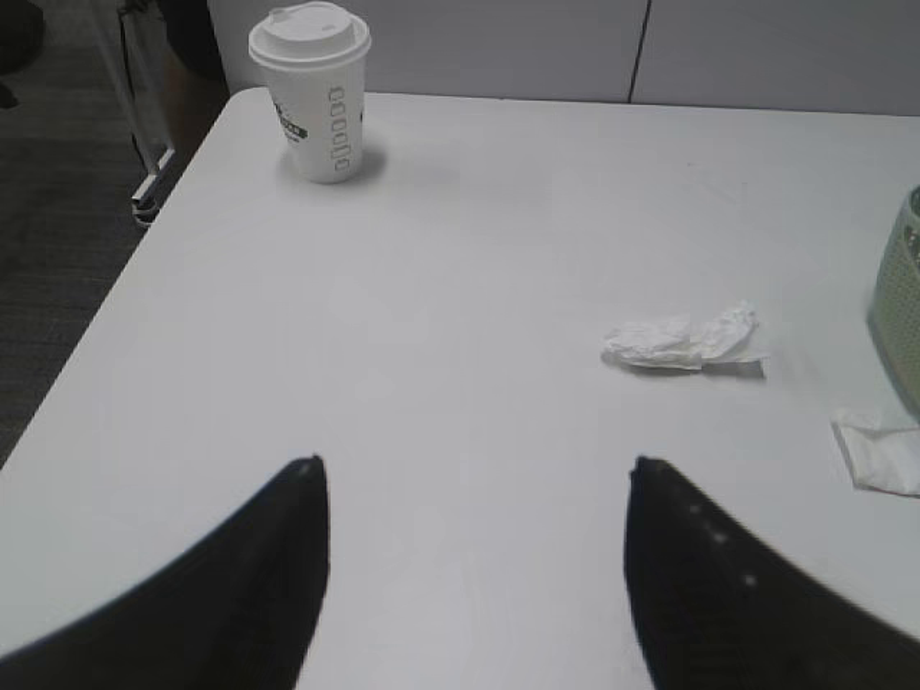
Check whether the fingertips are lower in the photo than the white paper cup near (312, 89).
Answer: yes
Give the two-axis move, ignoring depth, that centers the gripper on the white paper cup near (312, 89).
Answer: left: 11.3 centimetres and up: 5.3 centimetres
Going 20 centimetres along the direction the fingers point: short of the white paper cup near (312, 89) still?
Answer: yes
